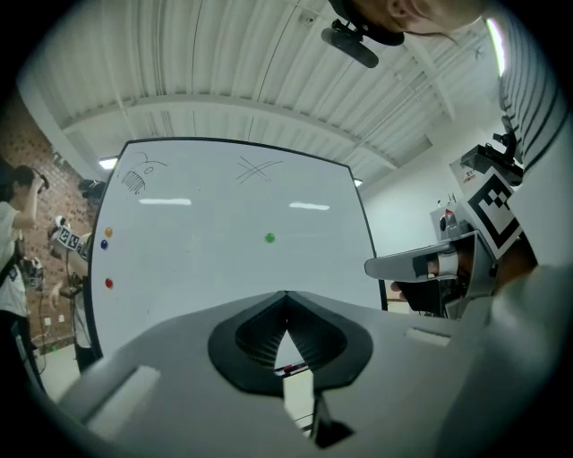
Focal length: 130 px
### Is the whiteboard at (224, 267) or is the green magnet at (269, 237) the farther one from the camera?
The green magnet.

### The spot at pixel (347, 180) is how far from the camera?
73.9 centimeters.

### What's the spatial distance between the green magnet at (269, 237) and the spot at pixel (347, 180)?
59.6 centimeters.

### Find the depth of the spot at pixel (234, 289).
36.7 centimeters.

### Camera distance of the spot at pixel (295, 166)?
60.3 centimeters.

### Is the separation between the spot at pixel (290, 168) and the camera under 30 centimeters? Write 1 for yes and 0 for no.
0

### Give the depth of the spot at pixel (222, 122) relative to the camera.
142.0 centimeters.

